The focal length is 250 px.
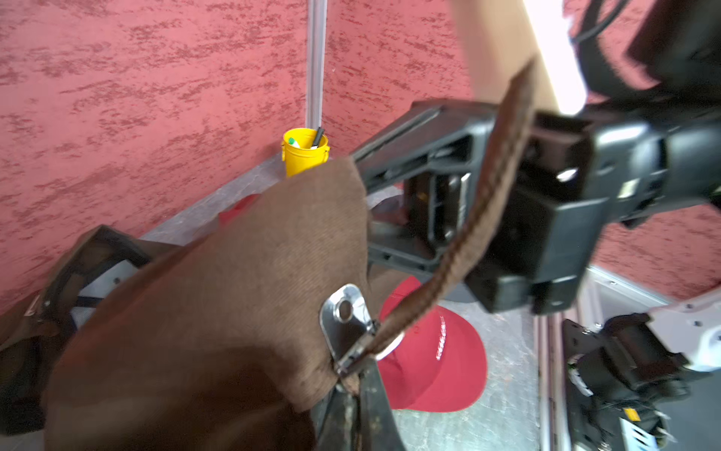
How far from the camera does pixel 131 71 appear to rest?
1.180 ft

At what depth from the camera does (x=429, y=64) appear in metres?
0.567

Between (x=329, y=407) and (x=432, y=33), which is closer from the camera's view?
(x=329, y=407)

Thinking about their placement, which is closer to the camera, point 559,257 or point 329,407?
point 329,407

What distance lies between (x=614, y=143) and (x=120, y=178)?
564 millimetres

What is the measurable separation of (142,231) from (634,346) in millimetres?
776

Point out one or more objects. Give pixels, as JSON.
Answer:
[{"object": "metal buckle", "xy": [345, 320]}, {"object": "strap", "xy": [488, 187]}]

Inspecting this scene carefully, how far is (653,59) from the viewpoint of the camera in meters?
0.101

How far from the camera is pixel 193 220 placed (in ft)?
1.672

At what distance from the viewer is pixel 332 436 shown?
0.199 feet

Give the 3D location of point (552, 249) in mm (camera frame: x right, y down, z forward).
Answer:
(68, 8, 89)

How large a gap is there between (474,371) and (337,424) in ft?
1.290

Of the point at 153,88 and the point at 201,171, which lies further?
the point at 201,171

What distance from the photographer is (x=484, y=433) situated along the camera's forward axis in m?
0.344

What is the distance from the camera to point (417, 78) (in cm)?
59.4

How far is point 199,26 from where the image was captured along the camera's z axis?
1.351ft

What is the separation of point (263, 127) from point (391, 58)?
1.135 feet

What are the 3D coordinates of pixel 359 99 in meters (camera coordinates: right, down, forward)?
(0.006, -0.318, 0.690)
